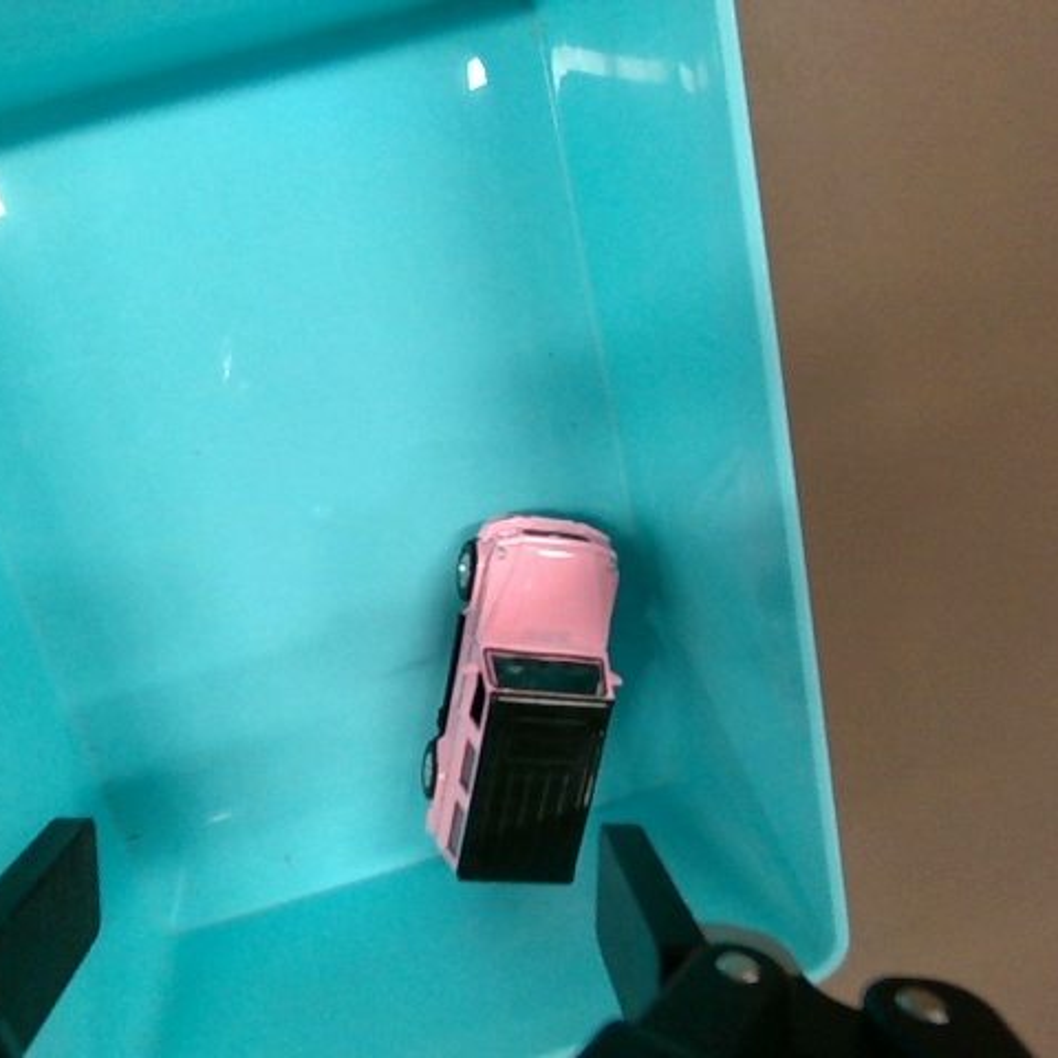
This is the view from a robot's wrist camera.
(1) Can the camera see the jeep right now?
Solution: Yes.
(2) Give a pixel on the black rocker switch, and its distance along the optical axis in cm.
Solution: Not in frame.
